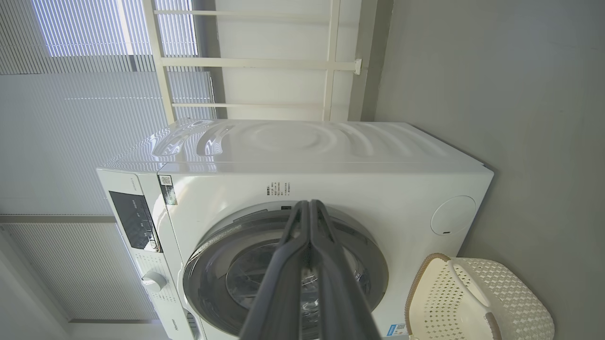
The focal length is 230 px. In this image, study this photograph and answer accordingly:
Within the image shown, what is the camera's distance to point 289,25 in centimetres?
99.3
